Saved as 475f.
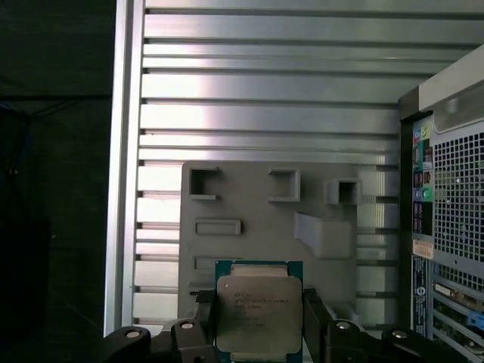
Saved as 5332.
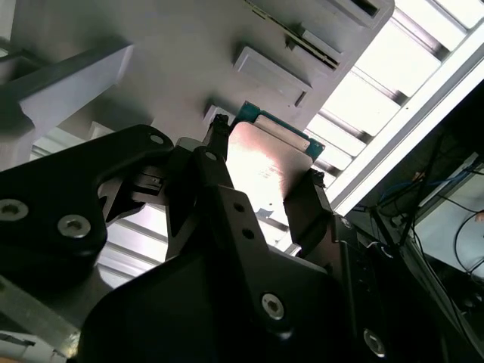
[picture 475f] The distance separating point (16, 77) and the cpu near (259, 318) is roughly 157 centimeters.
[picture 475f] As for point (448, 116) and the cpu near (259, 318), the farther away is point (448, 116).
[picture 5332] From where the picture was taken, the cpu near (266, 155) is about 14 centimeters away.
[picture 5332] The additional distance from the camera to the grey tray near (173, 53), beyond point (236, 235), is 14 centimeters.
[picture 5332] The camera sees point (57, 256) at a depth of 6 centimeters.
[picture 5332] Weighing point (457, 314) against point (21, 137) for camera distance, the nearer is point (21, 137).
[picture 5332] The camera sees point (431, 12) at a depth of 20 centimeters.
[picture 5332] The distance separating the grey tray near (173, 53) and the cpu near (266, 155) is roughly 12 centimeters.
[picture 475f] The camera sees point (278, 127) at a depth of 38 centimeters.
